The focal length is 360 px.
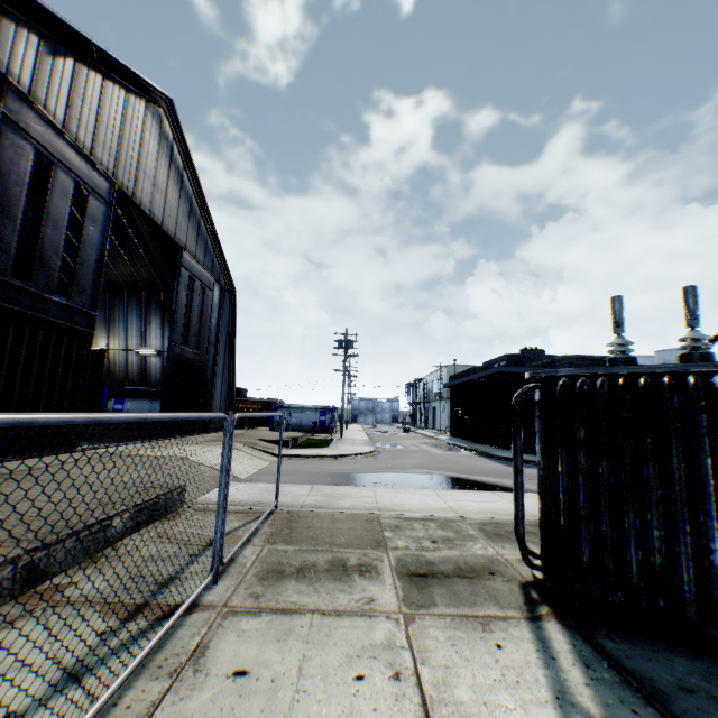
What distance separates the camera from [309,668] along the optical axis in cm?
319

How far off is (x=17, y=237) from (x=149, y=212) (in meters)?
7.52

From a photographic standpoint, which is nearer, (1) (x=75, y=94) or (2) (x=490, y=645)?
(2) (x=490, y=645)

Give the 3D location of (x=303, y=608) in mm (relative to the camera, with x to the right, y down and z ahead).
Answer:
(-642, 2884, 4148)

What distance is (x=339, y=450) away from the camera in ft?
71.2

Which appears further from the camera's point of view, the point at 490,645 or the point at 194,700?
the point at 490,645

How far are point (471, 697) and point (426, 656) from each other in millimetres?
548

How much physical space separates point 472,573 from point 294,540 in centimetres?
301

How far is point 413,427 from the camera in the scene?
6625 centimetres

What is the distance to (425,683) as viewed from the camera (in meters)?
3.06

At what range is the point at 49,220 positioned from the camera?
11.4 m

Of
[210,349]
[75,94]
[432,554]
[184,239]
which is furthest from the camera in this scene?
[210,349]

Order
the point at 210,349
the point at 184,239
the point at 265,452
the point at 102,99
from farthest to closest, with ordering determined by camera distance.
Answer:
1. the point at 210,349
2. the point at 184,239
3. the point at 265,452
4. the point at 102,99

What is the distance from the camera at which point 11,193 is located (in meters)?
10.2

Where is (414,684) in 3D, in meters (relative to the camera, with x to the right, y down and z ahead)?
(0.47, 2.76, 3.04)

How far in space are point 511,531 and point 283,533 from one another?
4566mm

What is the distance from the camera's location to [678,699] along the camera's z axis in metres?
2.99

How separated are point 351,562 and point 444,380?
167 feet

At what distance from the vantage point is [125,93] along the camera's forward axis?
49.2ft

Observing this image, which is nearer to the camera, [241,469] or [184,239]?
[241,469]

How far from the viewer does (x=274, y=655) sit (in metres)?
3.33

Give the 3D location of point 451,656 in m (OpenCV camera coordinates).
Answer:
(0.88, 2.83, 3.41)

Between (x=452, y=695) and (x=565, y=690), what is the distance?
993 mm
